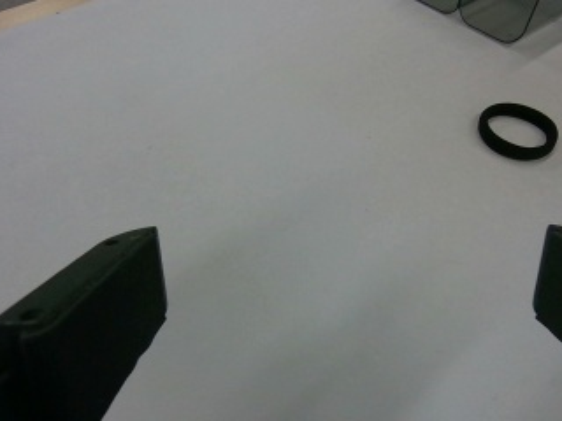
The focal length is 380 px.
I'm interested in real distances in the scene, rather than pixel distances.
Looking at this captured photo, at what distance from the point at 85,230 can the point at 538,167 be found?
0.847 ft

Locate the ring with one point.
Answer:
(517,151)

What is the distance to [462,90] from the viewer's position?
9.98 inches

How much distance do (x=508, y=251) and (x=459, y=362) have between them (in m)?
0.064

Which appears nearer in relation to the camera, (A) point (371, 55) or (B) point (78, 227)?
(B) point (78, 227)

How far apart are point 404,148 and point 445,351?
122mm

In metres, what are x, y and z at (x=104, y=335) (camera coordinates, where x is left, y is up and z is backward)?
(0.031, -0.022, -0.070)

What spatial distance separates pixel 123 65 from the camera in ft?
1.025

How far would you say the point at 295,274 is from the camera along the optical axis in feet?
0.613

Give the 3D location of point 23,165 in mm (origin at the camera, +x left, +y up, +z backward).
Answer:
(161, 28, -254)

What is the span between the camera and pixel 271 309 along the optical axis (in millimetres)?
178

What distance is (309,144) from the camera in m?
0.239

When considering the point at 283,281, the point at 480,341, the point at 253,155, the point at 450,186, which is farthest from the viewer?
the point at 253,155

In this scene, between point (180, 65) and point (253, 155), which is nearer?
point (253, 155)

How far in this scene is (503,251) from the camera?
0.591 feet

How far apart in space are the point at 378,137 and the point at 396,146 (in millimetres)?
13

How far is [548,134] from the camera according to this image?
217 millimetres

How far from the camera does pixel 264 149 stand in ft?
0.787
